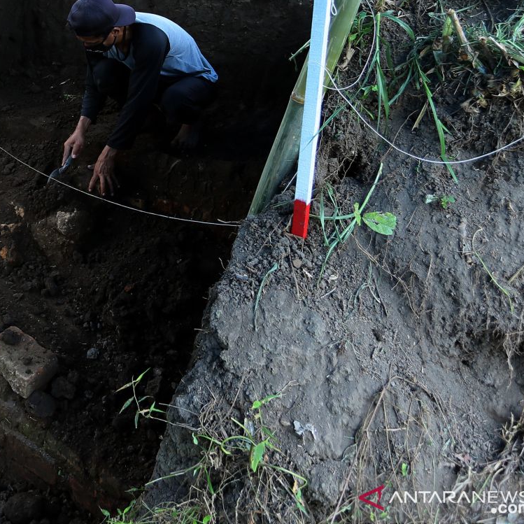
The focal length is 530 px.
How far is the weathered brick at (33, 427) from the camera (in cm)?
259.4
